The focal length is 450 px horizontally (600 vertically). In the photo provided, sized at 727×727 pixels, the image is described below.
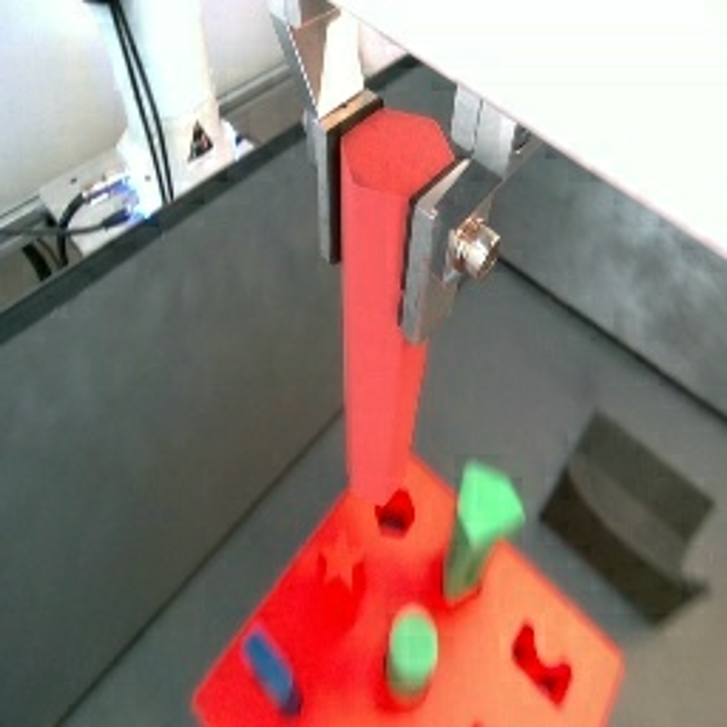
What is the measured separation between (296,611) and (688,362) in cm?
48.4

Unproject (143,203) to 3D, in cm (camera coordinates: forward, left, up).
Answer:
(56.7, 27.1, 15.8)

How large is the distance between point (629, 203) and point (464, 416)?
0.293 metres

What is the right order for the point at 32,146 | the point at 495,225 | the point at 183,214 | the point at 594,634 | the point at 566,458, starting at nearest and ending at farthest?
the point at 594,634, the point at 183,214, the point at 566,458, the point at 495,225, the point at 32,146

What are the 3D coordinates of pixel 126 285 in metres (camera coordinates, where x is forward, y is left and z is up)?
(0.375, 0.194, 0.052)

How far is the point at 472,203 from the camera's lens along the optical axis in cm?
10.7

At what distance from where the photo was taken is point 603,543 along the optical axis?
39.2 centimetres

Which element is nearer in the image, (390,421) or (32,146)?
(390,421)

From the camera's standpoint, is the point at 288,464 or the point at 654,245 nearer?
the point at 288,464

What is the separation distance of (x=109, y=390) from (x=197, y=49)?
0.313 m

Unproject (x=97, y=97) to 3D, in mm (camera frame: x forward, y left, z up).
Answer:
(766, 447, 351)

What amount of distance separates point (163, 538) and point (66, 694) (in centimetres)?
10.9

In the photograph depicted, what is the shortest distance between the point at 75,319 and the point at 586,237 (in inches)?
22.46

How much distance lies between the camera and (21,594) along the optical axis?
1.092 ft

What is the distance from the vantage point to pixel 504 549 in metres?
0.374

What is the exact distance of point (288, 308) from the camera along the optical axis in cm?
46.0

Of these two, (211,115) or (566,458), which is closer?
(566,458)

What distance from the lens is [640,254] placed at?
537mm

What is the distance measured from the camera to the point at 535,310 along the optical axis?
582 mm

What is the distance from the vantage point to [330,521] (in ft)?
1.265

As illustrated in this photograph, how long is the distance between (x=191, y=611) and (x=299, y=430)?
0.529 feet

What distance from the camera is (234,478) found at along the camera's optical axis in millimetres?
427

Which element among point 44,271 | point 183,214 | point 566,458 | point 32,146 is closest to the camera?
point 183,214
